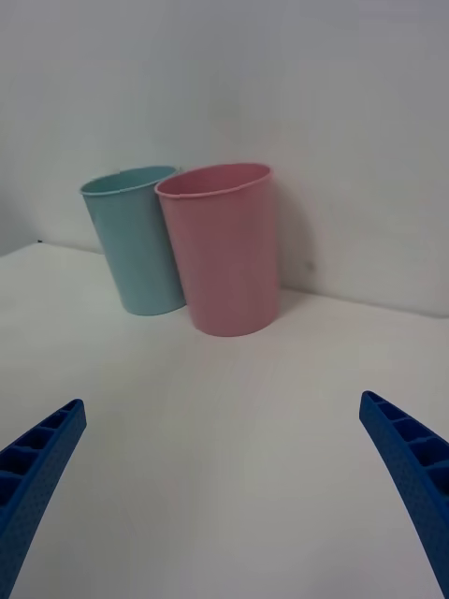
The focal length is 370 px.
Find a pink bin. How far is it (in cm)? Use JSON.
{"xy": [227, 254], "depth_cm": 48.9}
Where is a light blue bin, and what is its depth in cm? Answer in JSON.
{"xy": [136, 244], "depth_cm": 57.2}
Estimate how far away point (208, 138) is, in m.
0.59
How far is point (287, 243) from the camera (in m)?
0.61
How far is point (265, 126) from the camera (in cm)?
53.5
